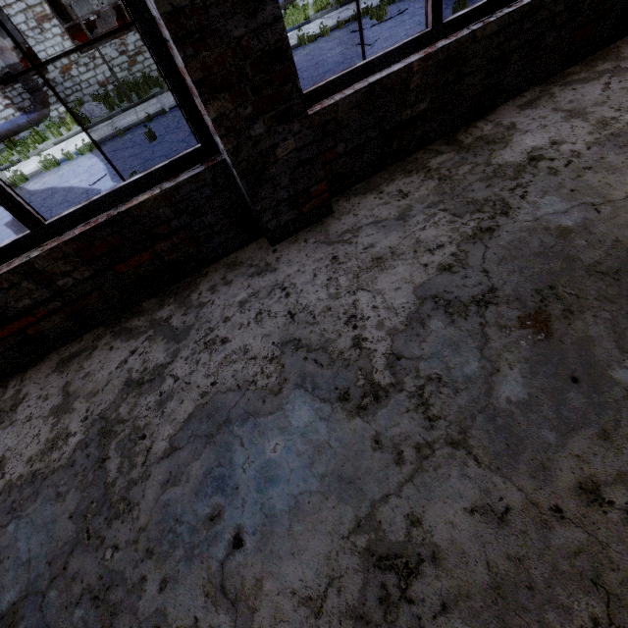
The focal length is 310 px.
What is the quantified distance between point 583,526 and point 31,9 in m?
22.4

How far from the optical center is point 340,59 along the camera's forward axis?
30.8 ft

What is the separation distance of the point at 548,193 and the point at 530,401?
5.06 ft

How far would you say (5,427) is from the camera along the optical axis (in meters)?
2.17

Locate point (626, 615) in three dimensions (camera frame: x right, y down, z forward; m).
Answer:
(0.96, 0.93, 0.96)

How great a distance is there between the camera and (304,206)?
2.49 m

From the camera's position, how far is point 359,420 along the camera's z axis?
1.54 meters

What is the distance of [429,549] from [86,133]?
16.8m

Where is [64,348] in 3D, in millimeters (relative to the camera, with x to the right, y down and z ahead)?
(-2005, 280, 2521)

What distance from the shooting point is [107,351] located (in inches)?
92.8

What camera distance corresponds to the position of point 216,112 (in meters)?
1.84

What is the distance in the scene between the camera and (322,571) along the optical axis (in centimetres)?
123

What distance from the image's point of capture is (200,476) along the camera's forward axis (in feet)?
5.21

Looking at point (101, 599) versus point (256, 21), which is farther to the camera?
point (256, 21)

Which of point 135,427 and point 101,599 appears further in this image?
point 135,427

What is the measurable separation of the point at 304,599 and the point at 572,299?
185cm

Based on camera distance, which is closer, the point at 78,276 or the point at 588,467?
the point at 588,467

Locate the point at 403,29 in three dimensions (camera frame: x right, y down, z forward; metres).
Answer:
(2.71, -8.57, 9.47)

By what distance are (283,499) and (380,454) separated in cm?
48

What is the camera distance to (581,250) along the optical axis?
1788mm

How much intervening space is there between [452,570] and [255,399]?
3.72ft

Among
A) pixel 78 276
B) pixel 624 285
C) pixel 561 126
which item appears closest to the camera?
pixel 624 285

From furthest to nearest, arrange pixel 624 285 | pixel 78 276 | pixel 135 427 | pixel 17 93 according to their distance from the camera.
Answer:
1. pixel 17 93
2. pixel 78 276
3. pixel 135 427
4. pixel 624 285
